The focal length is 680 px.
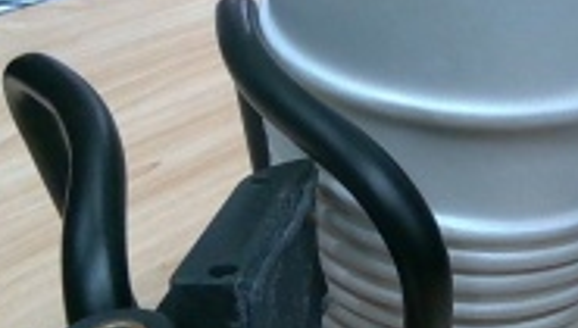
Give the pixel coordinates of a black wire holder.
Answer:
(382, 195)

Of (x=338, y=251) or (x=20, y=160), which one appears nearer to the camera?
(x=338, y=251)

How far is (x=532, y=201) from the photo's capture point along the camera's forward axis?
0.080 meters

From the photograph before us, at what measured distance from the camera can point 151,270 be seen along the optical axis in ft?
0.833

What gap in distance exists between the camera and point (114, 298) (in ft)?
0.230

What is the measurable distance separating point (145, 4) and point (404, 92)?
37.1cm

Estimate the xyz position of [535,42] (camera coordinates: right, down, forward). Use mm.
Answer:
(26, -13, 69)

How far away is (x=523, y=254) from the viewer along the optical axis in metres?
0.083

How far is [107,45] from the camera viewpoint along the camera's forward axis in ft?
1.282

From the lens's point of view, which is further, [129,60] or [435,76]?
[129,60]

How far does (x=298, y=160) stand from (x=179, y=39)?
0.301 metres

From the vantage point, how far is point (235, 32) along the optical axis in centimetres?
8.9

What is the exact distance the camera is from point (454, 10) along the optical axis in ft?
0.228

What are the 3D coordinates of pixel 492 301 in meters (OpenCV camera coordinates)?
(0.028, 0.019, 0.088)

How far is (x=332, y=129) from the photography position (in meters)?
0.073

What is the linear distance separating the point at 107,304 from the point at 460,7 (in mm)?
46

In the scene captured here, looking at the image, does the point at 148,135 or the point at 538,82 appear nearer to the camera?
the point at 538,82
